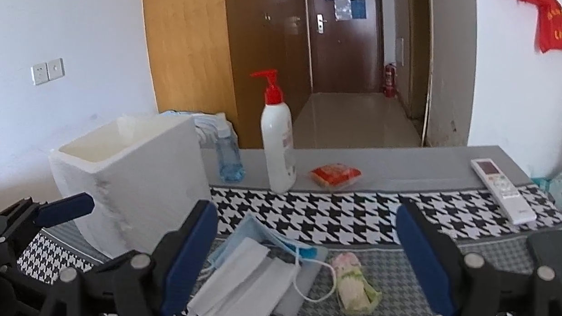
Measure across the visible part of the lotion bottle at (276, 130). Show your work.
Actual size ~ 4.8 cm
Opposite edges: (262, 133), (292, 128)
Size in pixels = sqrt((292 - 262)**2 + (133 - 128)**2) = 30 px
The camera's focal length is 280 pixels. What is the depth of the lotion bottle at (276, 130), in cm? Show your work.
Distance from the camera = focal length * actual size / size in pixels = 280 * 4.8 / 30 = 44.8 cm
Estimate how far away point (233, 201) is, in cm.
44.4
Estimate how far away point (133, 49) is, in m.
1.379
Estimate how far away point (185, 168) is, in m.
0.346
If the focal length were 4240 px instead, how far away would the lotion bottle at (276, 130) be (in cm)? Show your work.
Distance from the camera = focal length * actual size / size in pixels = 4240 * 4.8 / 30 = 678.4 cm
